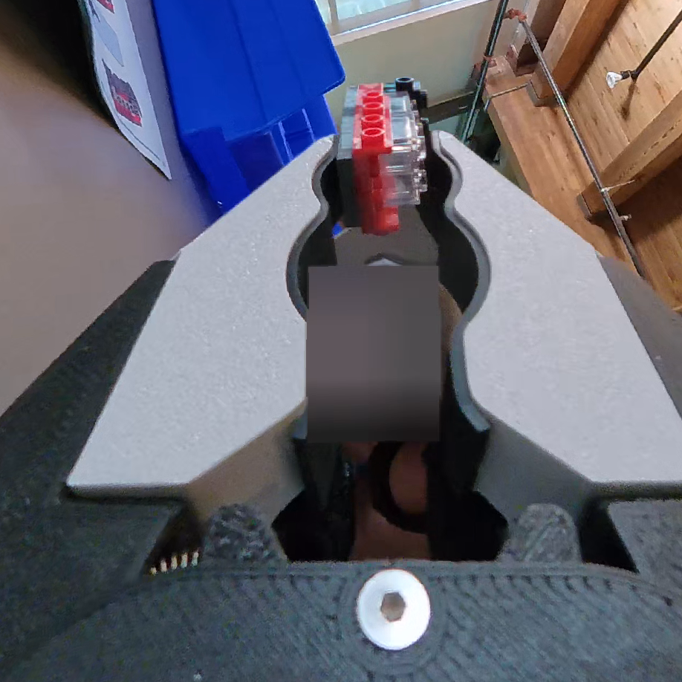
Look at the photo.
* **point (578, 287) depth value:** 87 mm
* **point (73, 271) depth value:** 170 mm
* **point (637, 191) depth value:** 4613 mm
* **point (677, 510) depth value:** 65 mm
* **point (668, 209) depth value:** 4281 mm
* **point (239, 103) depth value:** 333 mm
